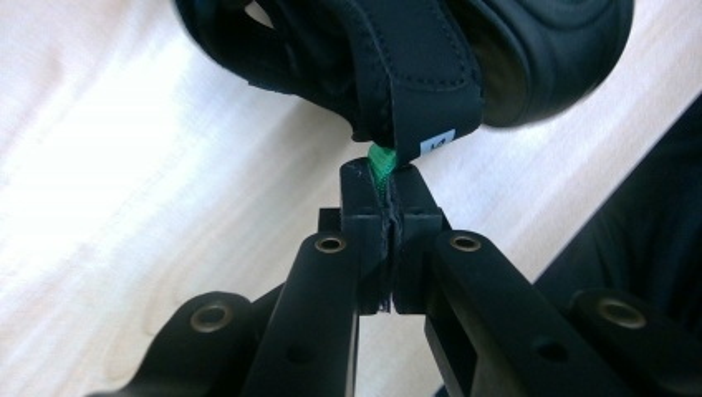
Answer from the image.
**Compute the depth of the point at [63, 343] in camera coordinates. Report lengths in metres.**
0.178 m

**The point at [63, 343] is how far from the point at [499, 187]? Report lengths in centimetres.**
23.3 cm

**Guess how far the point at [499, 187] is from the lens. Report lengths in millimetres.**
183 mm

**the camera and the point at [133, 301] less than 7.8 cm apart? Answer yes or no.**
No

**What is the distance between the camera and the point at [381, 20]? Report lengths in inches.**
3.6 in

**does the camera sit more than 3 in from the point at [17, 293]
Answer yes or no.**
Yes

